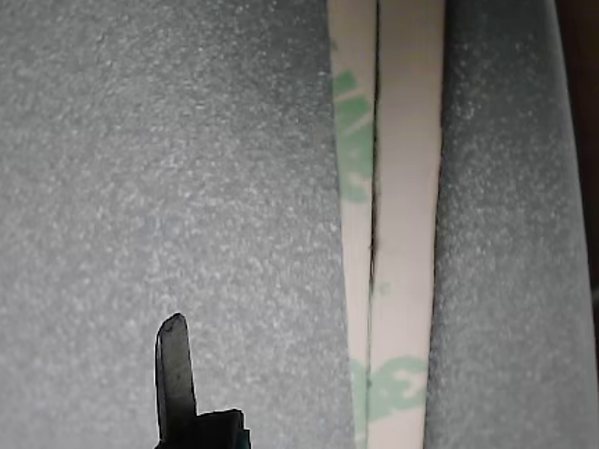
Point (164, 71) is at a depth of 16.4 centimetres.
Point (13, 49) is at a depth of 16.2 centimetres.
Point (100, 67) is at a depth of 16.4 centimetres.
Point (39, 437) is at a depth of 19.8 centimetres.
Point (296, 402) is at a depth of 19.2 centimetres.
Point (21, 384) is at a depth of 19.2 centimetres.
